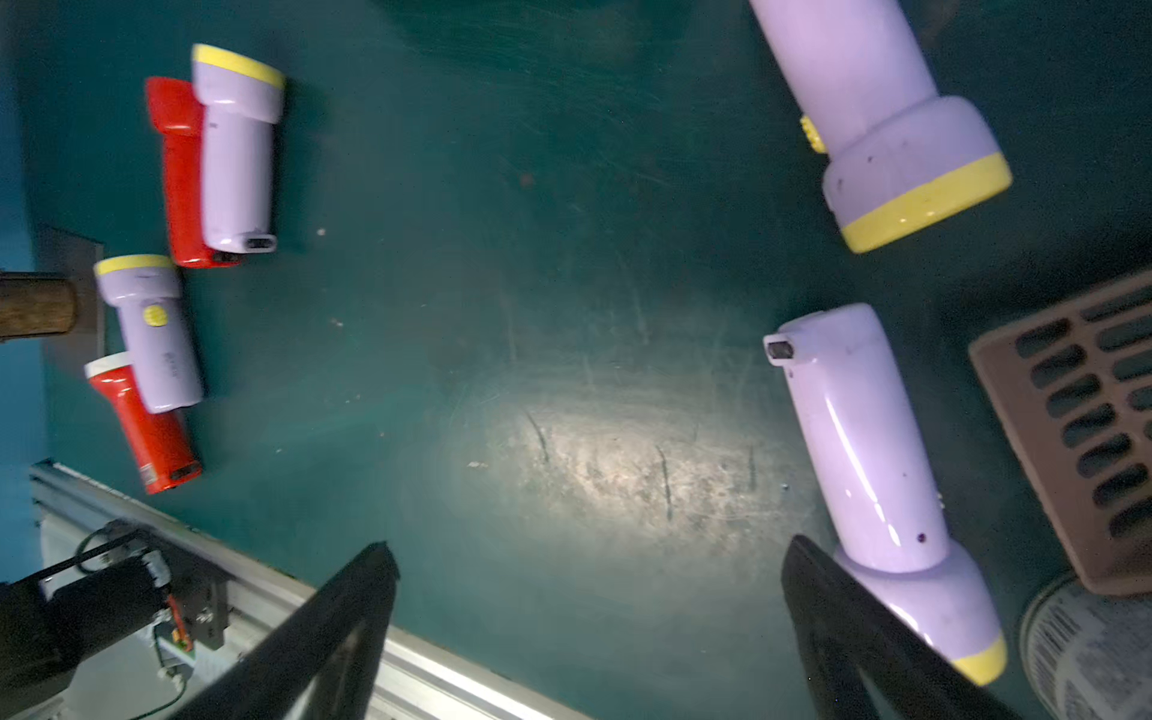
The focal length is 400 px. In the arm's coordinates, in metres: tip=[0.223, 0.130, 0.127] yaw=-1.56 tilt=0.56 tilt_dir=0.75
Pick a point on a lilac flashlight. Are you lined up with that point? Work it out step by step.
Lilac flashlight: pixel (866, 449)
Going straight down, the gripper lands at: (675, 443)
Gap right in the picture ≈ 0.071 m
Gap up in the picture ≈ 0.015 m
Picture right, in the arm's axes = (cos(yaw), sin(yaw)) = (cos(-1.56), sin(-1.56)) = (0.011, -1.000)
Picture up, in the arm's axes = (-sin(yaw), cos(yaw)) = (1.000, 0.011)
Move = gap right × picture right + gap up × picture up = 0.071 × (0.011, -1.000) + 0.015 × (1.000, 0.011) = (0.016, -0.071) m
New position = tip + move = (0.223, 0.130) + (0.016, -0.071) = (0.239, 0.059) m
Distance to move = √(0.016² + (-0.071)²) = 0.073 m
Lined up (within 0.02 m)? 0.073 ≥ 0.02, so no
